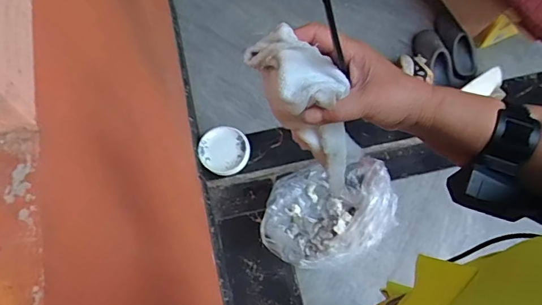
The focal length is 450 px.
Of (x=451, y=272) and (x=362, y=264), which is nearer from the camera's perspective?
(x=451, y=272)

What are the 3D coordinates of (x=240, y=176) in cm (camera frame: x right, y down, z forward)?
(-10.8, 8.2, 156.9)

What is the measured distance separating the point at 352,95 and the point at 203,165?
1.178m

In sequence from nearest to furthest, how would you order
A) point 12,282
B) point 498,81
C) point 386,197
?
point 12,282
point 386,197
point 498,81

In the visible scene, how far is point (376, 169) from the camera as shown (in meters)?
1.415

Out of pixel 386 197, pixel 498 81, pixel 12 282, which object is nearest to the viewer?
pixel 12 282

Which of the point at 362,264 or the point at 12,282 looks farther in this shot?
the point at 362,264

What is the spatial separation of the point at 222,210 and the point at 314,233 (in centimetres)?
32.7

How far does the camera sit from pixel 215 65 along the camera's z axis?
1683mm

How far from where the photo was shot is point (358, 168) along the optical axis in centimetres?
141.2

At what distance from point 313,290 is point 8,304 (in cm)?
121.9

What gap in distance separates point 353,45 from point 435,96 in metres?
0.081

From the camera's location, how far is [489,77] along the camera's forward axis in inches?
60.64

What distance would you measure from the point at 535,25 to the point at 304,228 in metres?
0.962

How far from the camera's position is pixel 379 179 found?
4.609 ft

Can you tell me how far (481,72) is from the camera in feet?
5.086

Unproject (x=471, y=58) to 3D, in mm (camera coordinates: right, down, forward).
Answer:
(695, -326, 1556)

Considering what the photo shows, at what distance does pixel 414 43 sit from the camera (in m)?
1.724

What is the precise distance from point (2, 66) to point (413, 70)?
1405 millimetres

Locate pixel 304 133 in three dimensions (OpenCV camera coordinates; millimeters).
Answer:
(28, -16, 385)

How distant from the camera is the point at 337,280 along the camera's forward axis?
1426 millimetres

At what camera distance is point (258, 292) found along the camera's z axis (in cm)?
144.8

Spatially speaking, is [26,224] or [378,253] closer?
[26,224]
